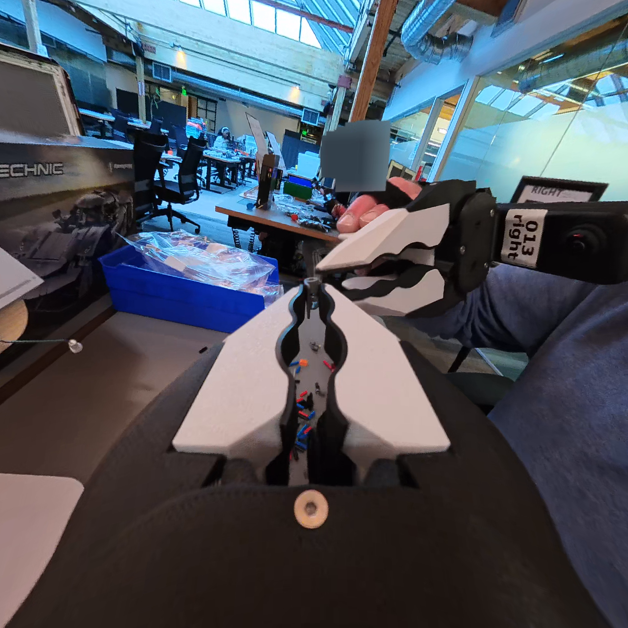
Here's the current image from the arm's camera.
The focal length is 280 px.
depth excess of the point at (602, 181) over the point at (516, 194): 90.5 centimeters
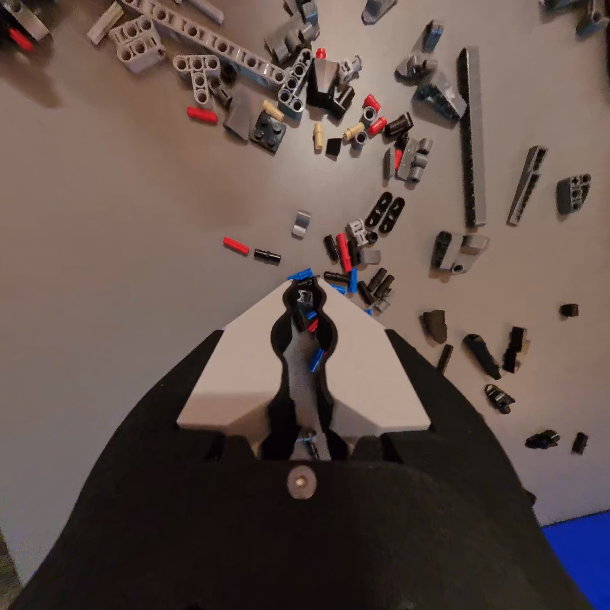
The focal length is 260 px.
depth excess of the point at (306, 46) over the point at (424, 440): 8.3 centimeters
